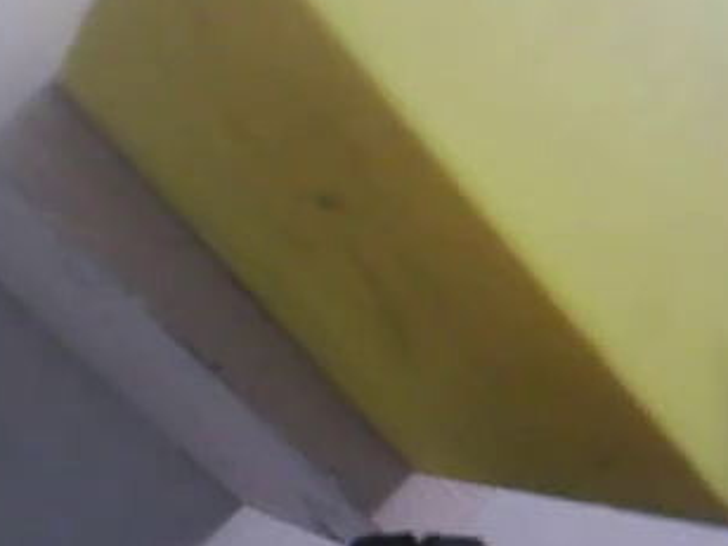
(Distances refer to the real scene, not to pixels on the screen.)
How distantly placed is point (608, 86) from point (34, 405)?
0.474ft

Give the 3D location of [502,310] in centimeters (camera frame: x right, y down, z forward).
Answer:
(1.0, 0.3, 8.4)

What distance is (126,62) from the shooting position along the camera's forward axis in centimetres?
10.5

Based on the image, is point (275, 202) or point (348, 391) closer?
point (275, 202)

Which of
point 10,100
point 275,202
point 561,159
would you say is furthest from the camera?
point 10,100

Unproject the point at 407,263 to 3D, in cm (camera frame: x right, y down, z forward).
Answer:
(0.3, -0.1, 9.1)

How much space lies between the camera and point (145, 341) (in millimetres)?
145

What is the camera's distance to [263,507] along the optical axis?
19.5 cm

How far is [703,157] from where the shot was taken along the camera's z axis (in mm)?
81

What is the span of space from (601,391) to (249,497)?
0.405 feet

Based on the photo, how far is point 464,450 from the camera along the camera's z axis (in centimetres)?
11.6

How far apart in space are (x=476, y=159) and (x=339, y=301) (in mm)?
38

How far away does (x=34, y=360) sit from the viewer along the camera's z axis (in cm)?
19.9

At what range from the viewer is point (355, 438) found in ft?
0.444

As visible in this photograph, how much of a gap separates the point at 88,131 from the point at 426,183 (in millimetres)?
60

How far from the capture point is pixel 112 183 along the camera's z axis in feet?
0.419

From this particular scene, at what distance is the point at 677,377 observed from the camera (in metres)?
0.079

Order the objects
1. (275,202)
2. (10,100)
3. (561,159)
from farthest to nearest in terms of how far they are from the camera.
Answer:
(10,100)
(275,202)
(561,159)

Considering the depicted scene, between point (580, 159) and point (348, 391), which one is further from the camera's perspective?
point (348, 391)

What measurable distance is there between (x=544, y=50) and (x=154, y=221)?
6.3 cm

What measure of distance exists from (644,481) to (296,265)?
0.134 feet

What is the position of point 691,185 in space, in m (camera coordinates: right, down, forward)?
(0.023, -0.006, 0.081)

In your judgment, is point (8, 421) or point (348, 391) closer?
point (348, 391)
